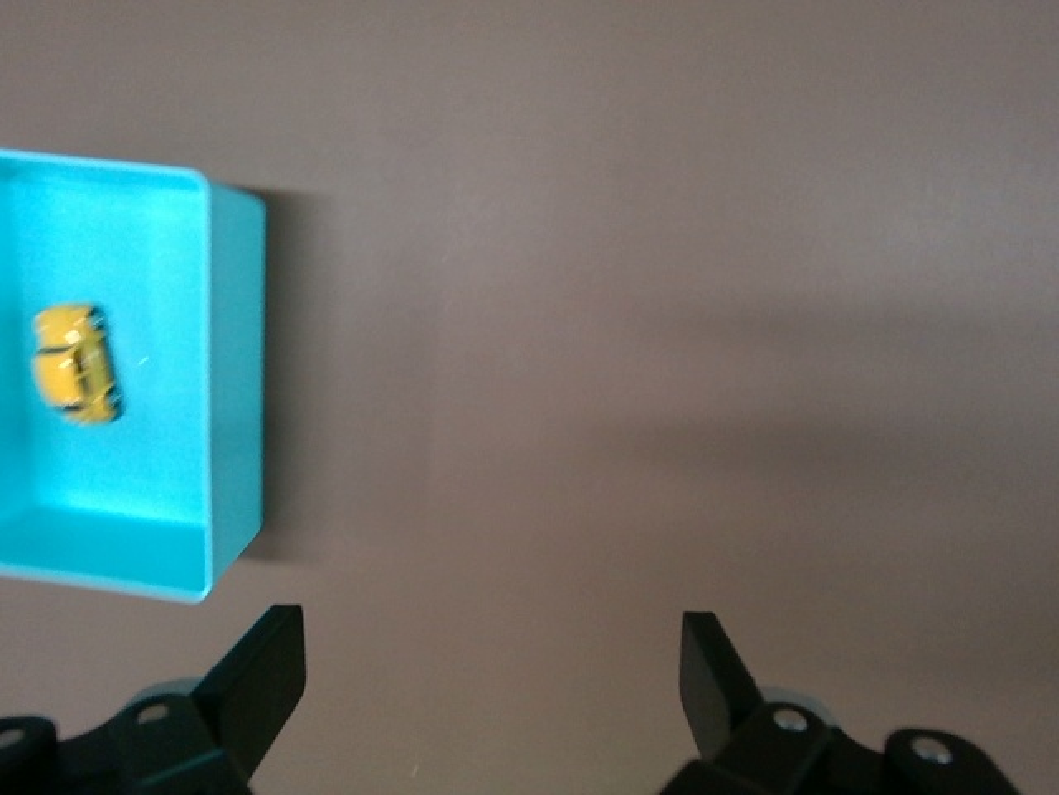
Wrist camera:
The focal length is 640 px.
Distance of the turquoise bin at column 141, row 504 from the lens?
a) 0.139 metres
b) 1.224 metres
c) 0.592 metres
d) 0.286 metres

c) 0.592 metres

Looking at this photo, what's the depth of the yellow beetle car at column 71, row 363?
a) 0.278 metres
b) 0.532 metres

b) 0.532 metres

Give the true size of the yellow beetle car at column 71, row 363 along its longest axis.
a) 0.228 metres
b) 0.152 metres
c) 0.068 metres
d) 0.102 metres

d) 0.102 metres

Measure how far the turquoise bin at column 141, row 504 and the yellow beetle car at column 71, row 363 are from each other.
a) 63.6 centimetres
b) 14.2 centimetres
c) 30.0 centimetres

b) 14.2 centimetres

